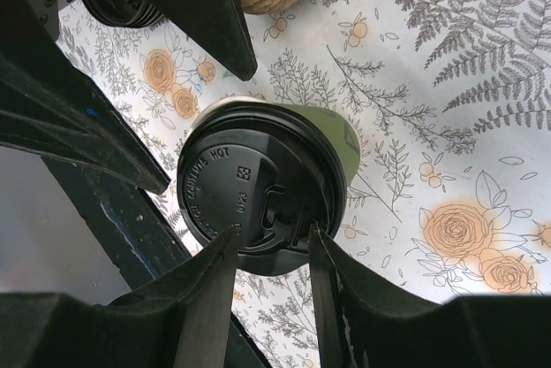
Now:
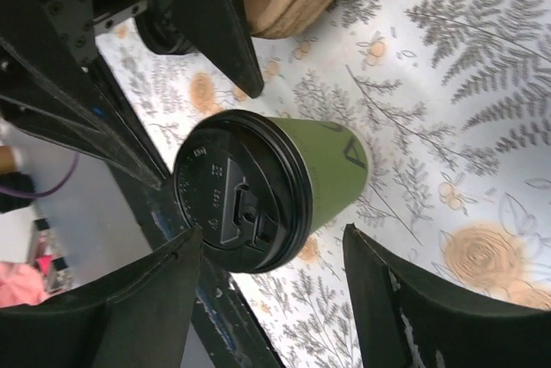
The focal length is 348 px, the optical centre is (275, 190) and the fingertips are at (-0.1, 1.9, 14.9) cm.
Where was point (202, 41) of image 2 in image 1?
[182, 15]
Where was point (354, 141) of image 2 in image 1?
[347, 126]
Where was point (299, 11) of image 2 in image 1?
out of view
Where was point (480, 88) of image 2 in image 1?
[461, 71]
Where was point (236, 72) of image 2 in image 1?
[225, 52]
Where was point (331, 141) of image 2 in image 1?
[334, 128]
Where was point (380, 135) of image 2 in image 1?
[361, 117]
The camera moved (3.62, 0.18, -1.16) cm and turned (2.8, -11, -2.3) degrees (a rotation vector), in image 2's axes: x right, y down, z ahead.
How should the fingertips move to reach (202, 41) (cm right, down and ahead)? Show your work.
Same point in image 1: (182, 15)
Lens distortion: small
Without the rotation = (182, 15) rotated by (-2.8, 11, 2.3) degrees = (258, 39)
Shift in x = 258 − 202 = 56 px
Pixels from centre = 258 − 275 = -17 px
Depth = (focal length × move right − pixels from centre × move ahead) / shift = (348 × 3.62 − (-17) × (-1.16)) / 56 = (1259.76 − 19.72) / 56 = 1240.04 / 56 = 22.1 cm
Right of the camera = (x − centre x) × depth / focal length = (202 − 275) × 22.1 / 348 = -4.6 cm
Down from the camera = (y − centre y) × depth / focal length = (41 − 190) × 22.1 / 348 = -9.5 cm
From the fingertips = (right, down, depth) − fingertips = (-4.6, -9.5, 22.1) − (-0.1, 1.9, 14.9) = (-4.5, -11.4, 7.2) cm
Between the fingers? no
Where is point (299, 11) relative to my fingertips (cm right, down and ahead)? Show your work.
Same point in image 1: out of view, so can't triangulate
Depth ≈ 20.3 cm
Right of the camera = (x − centre x) × depth / focal length = (299 − 275) × 20.3 / 348 = 1.4 cm
Down from the camera = (y − centre y) × depth / focal length = (11 − 190) × 20.3 / 348 = -10.4 cm
From the fingertips = (right, down, depth) − fingertips = (1.4, -10.4, 20.3) − (-0.1, 1.9, 14.9) = (1.5, -12.3, 5.4) cm
Between the fingers? no
